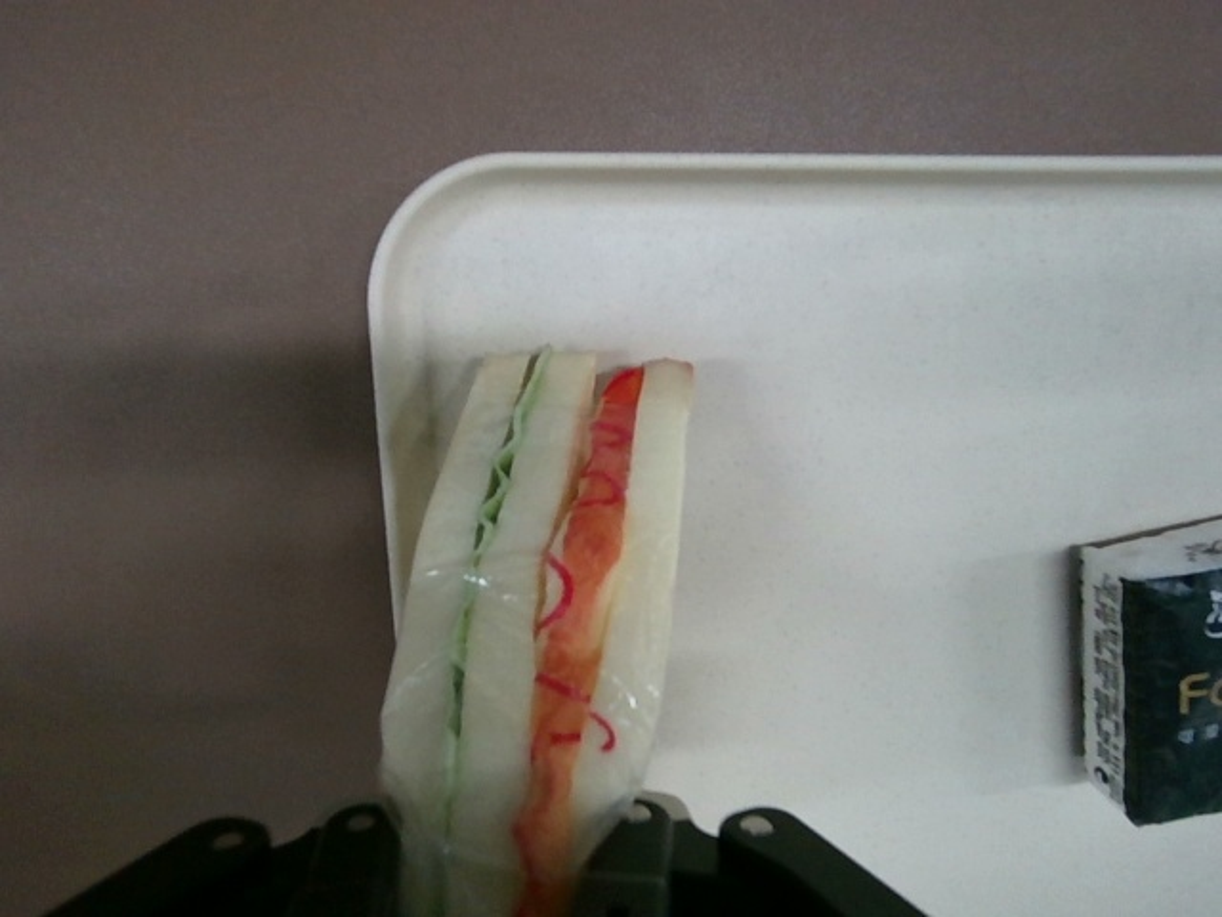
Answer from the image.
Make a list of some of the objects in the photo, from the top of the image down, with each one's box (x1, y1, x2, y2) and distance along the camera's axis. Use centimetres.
- white tray: [370, 155, 1222, 917]; 19.4 cm
- dark green box: [1081, 520, 1222, 825]; 18.1 cm

